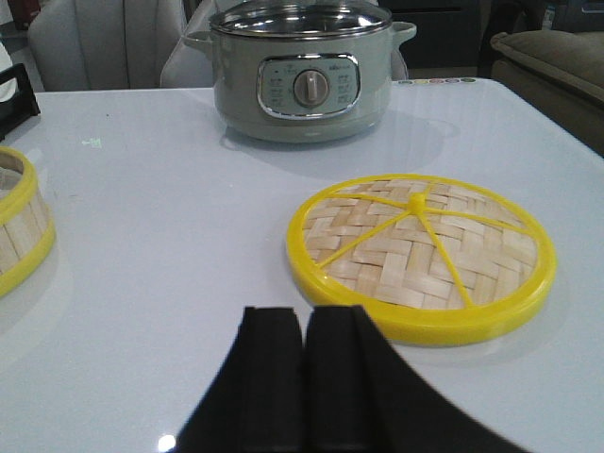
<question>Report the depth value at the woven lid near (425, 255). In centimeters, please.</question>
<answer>35.0 cm.</answer>
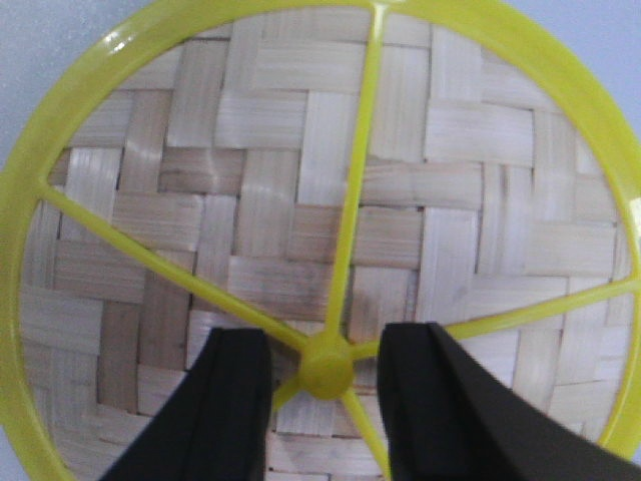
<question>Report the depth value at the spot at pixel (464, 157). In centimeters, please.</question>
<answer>13.9 cm.</answer>
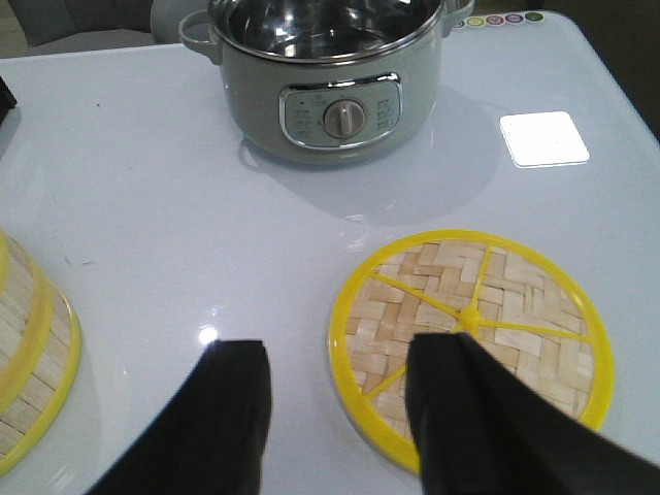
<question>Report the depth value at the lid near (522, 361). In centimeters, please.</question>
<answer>38.0 cm.</answer>
